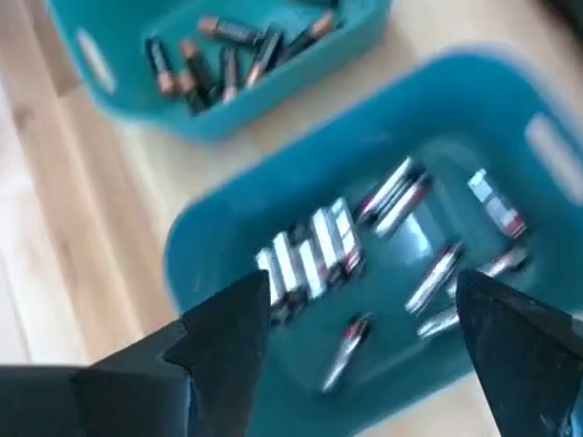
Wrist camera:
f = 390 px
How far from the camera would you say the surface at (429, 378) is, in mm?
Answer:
209 mm
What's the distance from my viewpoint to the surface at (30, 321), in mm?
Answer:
313 mm
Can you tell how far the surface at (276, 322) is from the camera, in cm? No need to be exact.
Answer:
26 cm
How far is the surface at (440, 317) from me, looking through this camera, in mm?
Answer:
237 mm
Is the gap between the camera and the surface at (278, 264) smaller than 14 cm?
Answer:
No
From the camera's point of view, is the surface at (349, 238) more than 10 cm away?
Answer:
Yes
